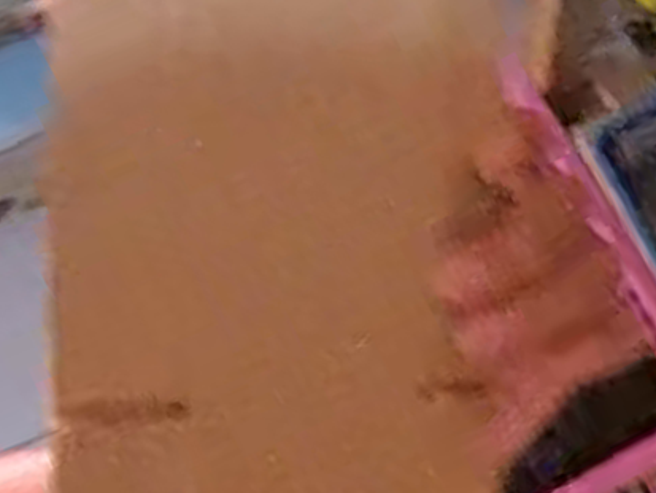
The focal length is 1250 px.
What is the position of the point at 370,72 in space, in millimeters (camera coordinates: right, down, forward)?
(11, -43, 306)

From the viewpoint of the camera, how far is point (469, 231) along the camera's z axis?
1.036ft

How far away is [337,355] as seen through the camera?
1.035 ft

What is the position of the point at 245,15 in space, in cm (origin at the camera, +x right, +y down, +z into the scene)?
(-1.9, -5.5, 29.7)

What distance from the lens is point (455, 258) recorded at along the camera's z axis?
0.317 meters

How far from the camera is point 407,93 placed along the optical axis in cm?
30.8

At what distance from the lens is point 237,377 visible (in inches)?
12.25

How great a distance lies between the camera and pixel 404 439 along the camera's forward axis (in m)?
0.318

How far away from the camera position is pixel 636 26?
3.202 feet

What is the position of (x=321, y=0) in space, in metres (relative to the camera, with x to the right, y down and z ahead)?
(-0.001, -0.059, 0.299)

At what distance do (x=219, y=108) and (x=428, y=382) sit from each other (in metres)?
0.086

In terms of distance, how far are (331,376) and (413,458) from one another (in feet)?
0.100

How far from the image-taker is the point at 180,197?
305mm

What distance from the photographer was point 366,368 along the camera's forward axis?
1.037ft
